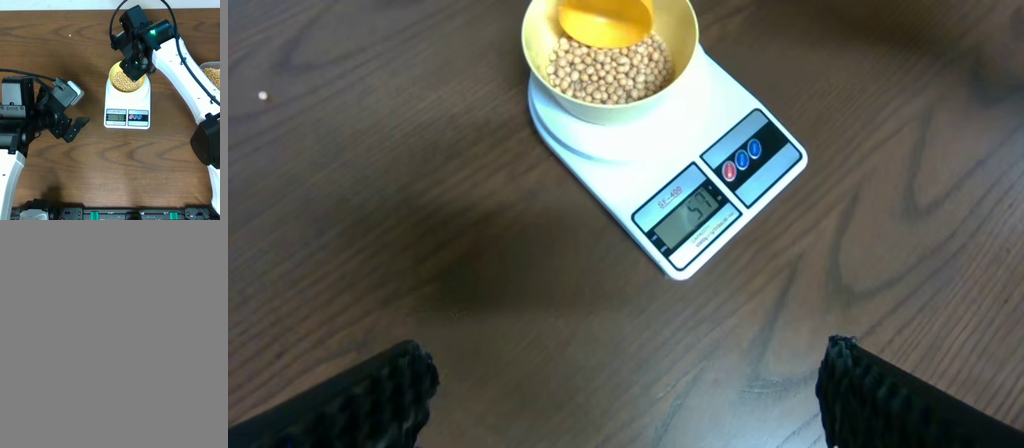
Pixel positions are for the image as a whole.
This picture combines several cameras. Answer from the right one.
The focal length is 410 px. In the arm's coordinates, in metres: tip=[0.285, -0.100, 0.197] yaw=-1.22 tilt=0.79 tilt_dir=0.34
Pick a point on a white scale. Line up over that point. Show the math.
White scale: pixel (688, 187)
Spot straight below the gripper: (623, 365)
Offset right in the image ≈ 0.048 m
Offset up in the image ≈ 0.127 m
Image right, in the arm's axes = (cos(yaw), sin(yaw)) = (cos(-1.22), sin(-1.22)) = (0.344, -0.939)
Image up, in the arm's axes = (-sin(yaw), cos(yaw)) = (0.939, 0.344)
Move = offset right × image right + offset up × image up = 0.048 × (0.344, -0.939) + 0.127 × (0.939, 0.344) = (0.136, -0.001) m
Target = tip + move = (0.285, -0.100) + (0.136, -0.001) = (0.421, -0.101) m
Length of the move = √(0.136² + (-0.001)²) = 0.136 m
Already lined up (within 0.02 m)? 0.136 ≥ 0.02, so no
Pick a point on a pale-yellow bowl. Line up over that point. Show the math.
Pale-yellow bowl: pixel (612, 56)
Spot straight below the gripper: (623, 365)
Offset right in the image ≈ -0.011 m
Offset up in the image ≈ 0.219 m
Image right, in the arm's axes = (cos(yaw), sin(yaw)) = (cos(-1.22), sin(-1.22)) = (0.344, -0.939)
Image up, in the arm's axes = (-sin(yaw), cos(yaw)) = (0.939, 0.344)
Move = offset right × image right + offset up × image up = -0.011 × (0.344, -0.939) + 0.219 × (0.939, 0.344) = (0.202, 0.086) m
Target = tip + move = (0.285, -0.100) + (0.202, 0.086) = (0.487, -0.014) m
Length of the move = √(0.202² + 0.086²) = 0.220 m
Already lined up (within 0.02 m)? 0.220 ≥ 0.02, so no
